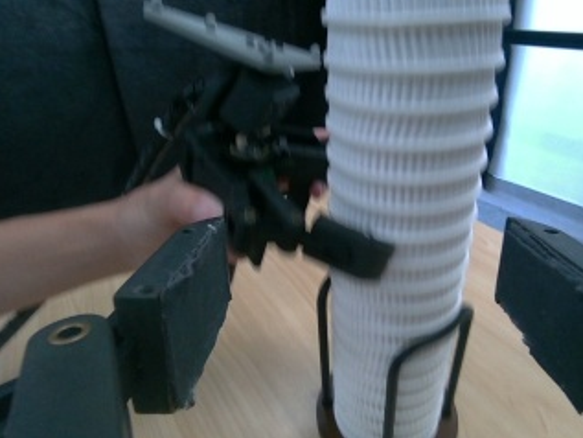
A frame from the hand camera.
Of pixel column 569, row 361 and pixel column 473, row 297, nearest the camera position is pixel column 569, row 361.
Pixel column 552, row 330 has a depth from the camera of 0.08 meters.
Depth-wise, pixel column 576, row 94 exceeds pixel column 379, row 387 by 1.23 meters.
